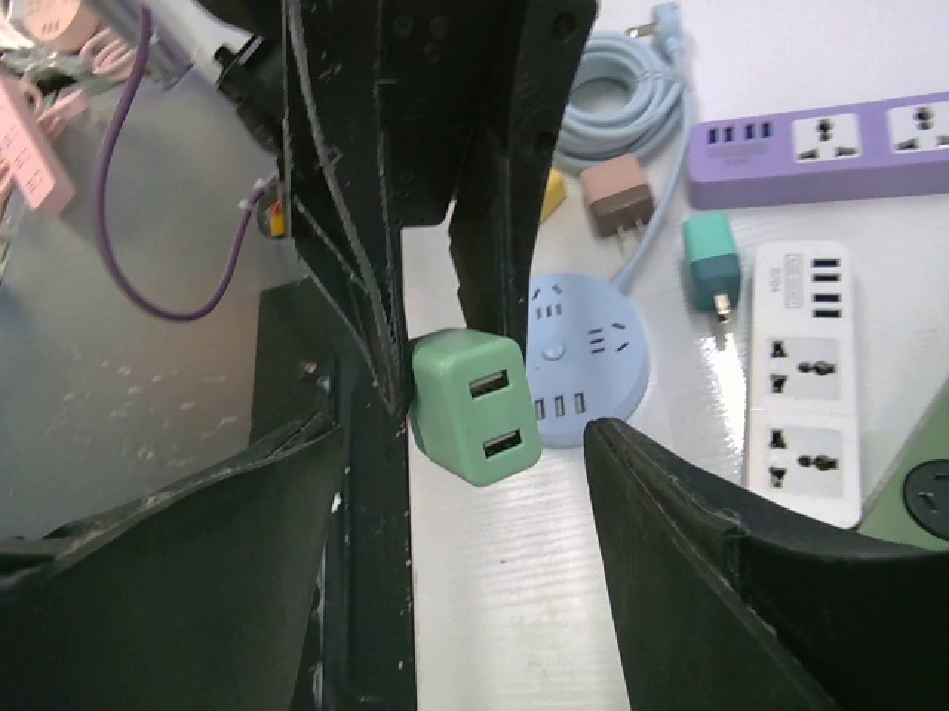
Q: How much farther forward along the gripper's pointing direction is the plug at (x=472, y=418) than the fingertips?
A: Approximately 0.007 meters.
